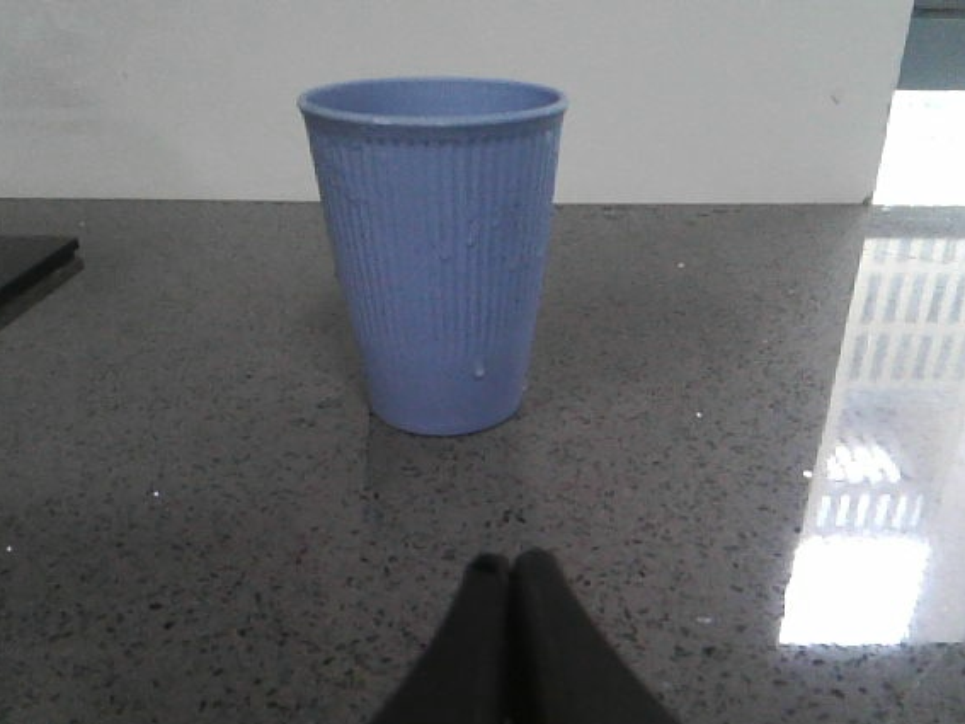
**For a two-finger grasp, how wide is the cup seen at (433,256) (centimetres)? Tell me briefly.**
Approximately 6.5 cm.

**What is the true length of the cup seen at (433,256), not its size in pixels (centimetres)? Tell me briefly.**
Roughly 12.1 cm at its longest.

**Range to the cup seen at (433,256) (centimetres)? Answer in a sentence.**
It's about 23.1 cm away.

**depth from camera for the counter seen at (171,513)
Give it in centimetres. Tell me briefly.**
Roughly 24.6 cm.

